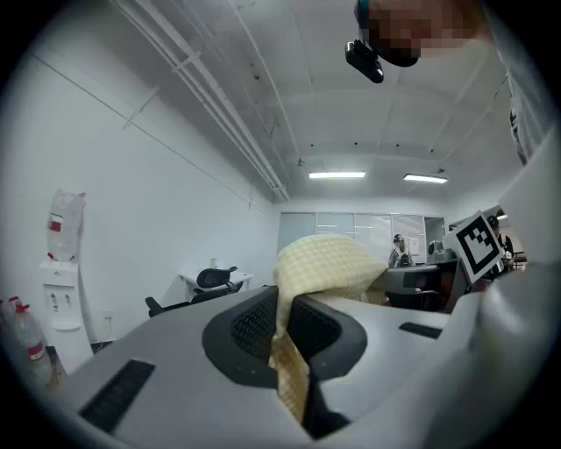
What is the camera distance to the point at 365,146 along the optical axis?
2546mm

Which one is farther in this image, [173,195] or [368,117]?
[368,117]

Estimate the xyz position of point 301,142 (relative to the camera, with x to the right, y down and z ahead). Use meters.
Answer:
(0.515, -1.939, 2.851)

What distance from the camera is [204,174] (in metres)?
1.655

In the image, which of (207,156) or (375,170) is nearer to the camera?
(207,156)

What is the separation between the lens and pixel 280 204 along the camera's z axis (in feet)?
13.192

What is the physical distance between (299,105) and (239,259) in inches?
126.15

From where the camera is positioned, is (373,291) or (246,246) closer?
(373,291)

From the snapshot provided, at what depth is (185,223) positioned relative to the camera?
142.9 centimetres

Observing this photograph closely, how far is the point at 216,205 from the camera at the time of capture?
1.935 m

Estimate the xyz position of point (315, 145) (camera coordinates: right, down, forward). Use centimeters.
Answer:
(85.5, -188.9, 285.3)

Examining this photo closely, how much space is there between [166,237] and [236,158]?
1833mm

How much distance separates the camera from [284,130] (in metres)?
2.589

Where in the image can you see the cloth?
[319, 263]

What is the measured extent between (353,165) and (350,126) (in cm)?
109.6

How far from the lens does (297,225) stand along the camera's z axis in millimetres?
3744

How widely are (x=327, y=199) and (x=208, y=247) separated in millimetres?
3205

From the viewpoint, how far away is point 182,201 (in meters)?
1.378
